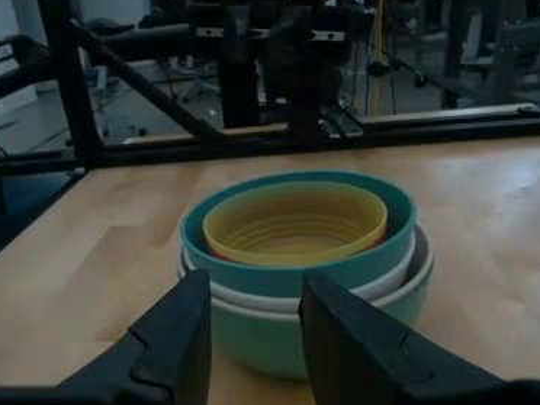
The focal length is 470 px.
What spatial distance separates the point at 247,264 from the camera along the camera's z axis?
0.28 m

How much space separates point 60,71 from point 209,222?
54.3cm

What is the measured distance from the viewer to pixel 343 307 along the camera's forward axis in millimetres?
85

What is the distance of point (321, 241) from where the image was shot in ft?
1.17

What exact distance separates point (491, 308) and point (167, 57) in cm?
95.4

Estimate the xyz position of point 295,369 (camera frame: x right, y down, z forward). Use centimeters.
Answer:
(1.4, 10.1, 28.8)

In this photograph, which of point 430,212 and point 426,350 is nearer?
point 426,350

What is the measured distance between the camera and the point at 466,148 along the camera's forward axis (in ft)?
2.29

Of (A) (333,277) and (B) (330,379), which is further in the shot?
(A) (333,277)

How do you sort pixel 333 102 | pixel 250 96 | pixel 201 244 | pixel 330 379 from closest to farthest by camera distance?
pixel 330 379 → pixel 201 244 → pixel 333 102 → pixel 250 96

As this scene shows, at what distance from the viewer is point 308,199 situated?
361 millimetres

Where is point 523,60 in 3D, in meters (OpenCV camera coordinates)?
(1.346, -0.765, 2.750)

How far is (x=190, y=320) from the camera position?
0.255ft

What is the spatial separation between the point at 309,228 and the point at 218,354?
0.12 m

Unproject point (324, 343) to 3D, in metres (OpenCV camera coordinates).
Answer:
(0.009, 0.025, 0.085)

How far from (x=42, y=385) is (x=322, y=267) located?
8.78 inches

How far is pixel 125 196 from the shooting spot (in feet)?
2.10

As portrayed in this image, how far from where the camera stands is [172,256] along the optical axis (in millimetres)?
475

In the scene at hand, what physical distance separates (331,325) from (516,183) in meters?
0.56

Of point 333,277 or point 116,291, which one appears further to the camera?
point 116,291

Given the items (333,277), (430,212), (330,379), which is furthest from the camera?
(430,212)

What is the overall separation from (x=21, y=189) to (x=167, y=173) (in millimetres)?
328

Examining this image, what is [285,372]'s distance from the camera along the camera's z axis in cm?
29.0
